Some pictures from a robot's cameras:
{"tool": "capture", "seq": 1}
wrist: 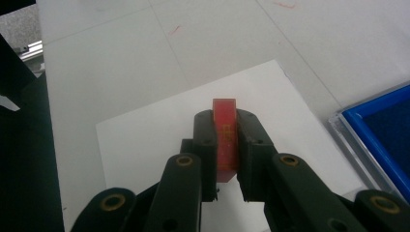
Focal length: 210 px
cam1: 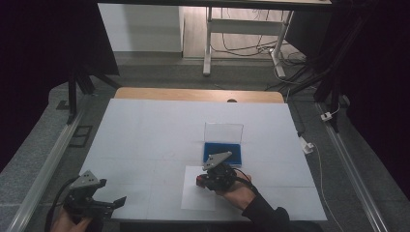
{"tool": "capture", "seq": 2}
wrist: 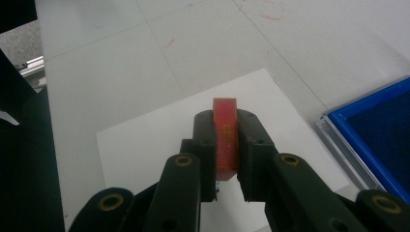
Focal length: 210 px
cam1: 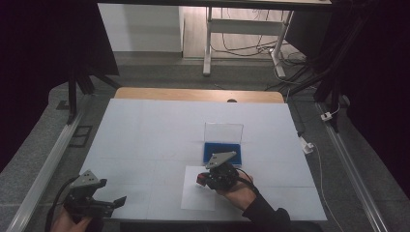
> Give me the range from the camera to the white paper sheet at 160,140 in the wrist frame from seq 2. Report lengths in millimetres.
157
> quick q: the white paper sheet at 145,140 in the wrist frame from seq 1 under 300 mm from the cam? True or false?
True
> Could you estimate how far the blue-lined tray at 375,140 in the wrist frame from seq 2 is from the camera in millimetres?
130
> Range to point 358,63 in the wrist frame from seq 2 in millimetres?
175
